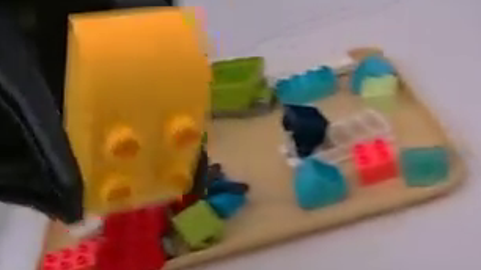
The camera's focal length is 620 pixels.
will need to grip the small yellow plastic block @ 139,66, how wide is it
Give it in m.
Probably around 0.036 meters.
How about the toy @ 319,184, does it exceed 0.06 meters across? Answer yes or no.
no
Give me a length estimate for the small yellow plastic block @ 139,66. Give it in m.
Estimated 0.051 meters.
What's the straight distance from the toy @ 319,184 over to the small yellow plastic block @ 139,66 in m?
About 0.380 meters, straight-line.
Can you tell how far the small yellow plastic block @ 139,66 is from the camera in m?
About 0.146 meters from the camera.
